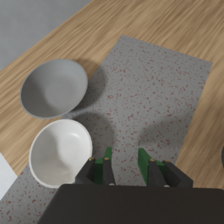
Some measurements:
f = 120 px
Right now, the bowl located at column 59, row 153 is 0.12 m from the gripper tips.
